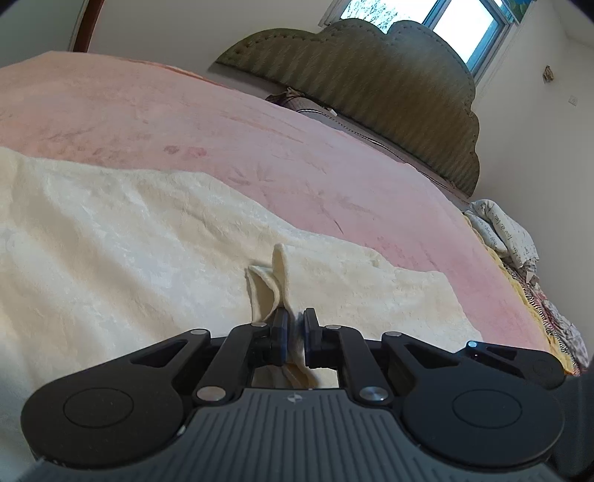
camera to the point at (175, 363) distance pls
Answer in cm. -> around 7.2 cm
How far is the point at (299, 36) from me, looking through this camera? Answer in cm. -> around 106.9 cm
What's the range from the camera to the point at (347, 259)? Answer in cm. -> around 22.3 cm
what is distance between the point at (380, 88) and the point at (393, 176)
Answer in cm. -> around 102.5 cm
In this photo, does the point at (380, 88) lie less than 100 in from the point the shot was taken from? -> yes
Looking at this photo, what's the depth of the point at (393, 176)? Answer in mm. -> around 641 mm
